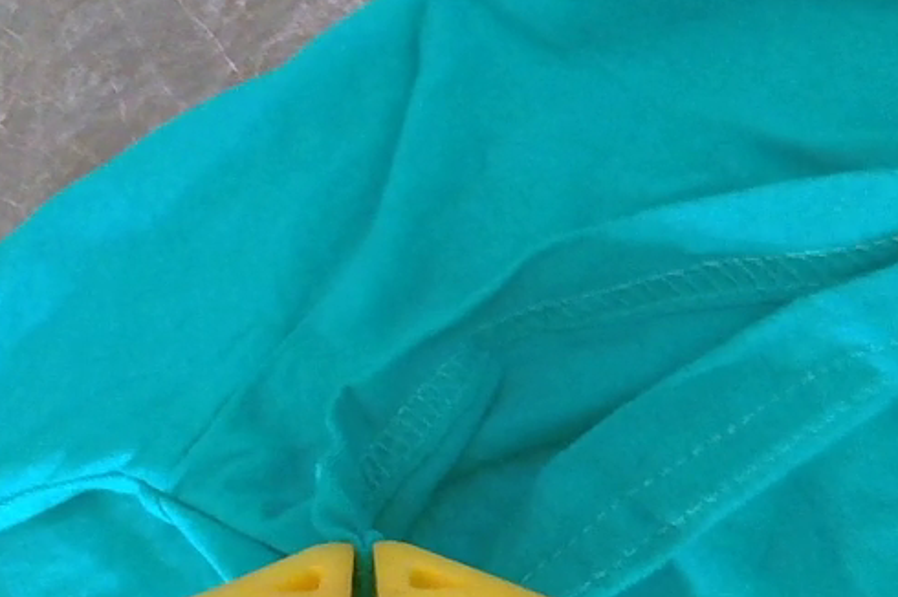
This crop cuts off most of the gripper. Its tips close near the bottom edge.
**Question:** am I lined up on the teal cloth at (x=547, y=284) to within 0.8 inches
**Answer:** No.

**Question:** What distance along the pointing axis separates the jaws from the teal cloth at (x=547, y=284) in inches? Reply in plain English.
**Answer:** Around 2.6 inches forward.

